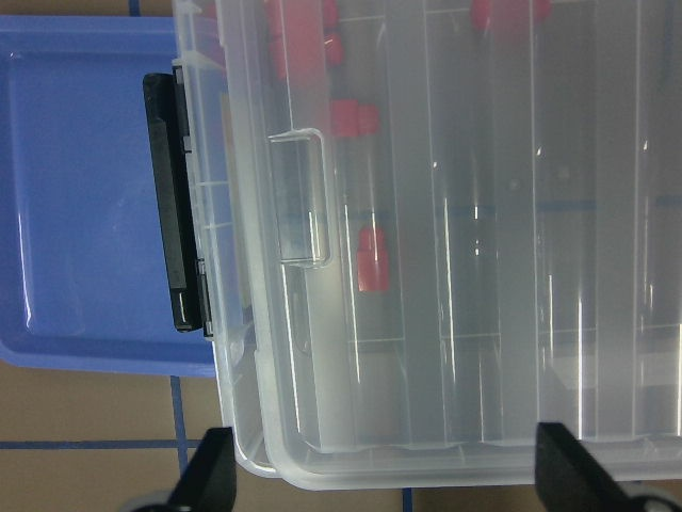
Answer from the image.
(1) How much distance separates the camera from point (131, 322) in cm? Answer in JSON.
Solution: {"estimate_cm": 50.6}
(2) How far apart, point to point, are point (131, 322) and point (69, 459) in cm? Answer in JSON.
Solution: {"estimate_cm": 17.8}
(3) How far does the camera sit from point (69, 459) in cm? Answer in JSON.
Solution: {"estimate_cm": 53.9}
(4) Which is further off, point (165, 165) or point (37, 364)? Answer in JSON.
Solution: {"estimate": "point (37, 364)"}
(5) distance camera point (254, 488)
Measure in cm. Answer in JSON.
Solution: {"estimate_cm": 53.3}
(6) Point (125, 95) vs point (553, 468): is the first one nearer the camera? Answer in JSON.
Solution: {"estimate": false}
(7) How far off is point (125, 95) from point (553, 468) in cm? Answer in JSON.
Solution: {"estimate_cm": 47.8}
